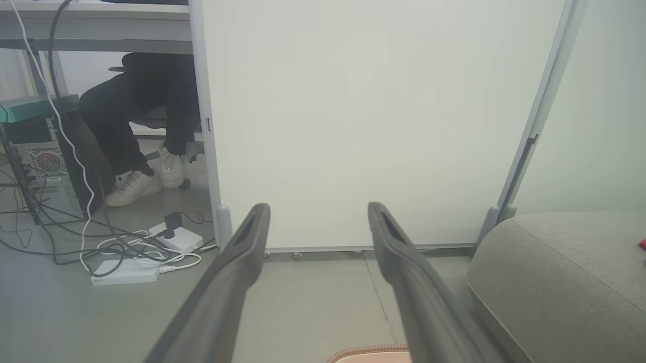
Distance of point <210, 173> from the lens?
~0.712 meters

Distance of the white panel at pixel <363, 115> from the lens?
~0.701 meters

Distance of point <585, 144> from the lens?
~0.829 meters

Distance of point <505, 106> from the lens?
~0.742 meters

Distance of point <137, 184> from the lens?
~1.277 meters

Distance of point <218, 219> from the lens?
~0.773 meters

